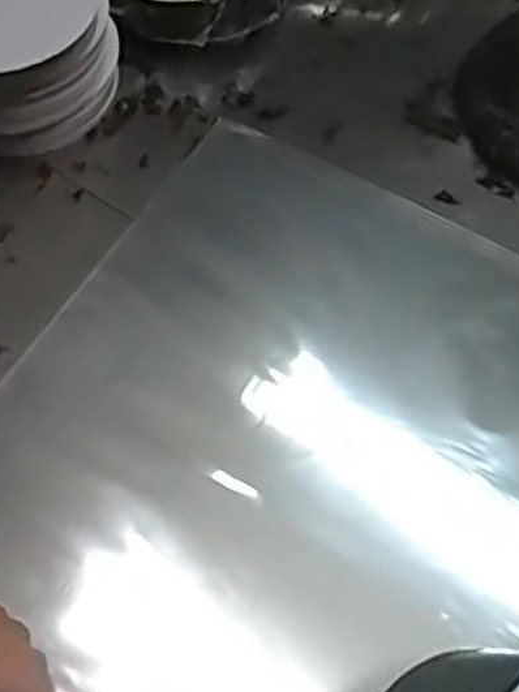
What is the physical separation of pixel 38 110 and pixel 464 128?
0.972 ft

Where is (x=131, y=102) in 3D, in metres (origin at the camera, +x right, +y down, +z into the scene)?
(-0.093, -0.175, 0.599)

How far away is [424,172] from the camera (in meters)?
0.595

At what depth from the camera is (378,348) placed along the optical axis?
533 millimetres

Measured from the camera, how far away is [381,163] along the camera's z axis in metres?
0.597

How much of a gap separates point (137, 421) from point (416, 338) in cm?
18.3

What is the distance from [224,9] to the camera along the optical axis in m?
0.596

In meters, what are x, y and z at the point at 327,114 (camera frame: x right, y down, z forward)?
(0.047, -0.166, 0.611)

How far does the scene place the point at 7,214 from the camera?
21.50 inches

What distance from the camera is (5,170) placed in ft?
1.823

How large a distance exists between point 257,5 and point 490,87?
17.8 centimetres

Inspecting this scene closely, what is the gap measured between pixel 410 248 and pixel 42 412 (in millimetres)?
260

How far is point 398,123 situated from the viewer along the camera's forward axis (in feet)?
2.013

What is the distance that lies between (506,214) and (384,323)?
0.401ft

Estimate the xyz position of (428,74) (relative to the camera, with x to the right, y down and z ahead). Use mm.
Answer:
(122, -200, 637)

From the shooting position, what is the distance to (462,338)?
53.8cm

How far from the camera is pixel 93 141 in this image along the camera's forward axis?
58.3cm

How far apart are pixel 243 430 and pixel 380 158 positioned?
0.756 ft
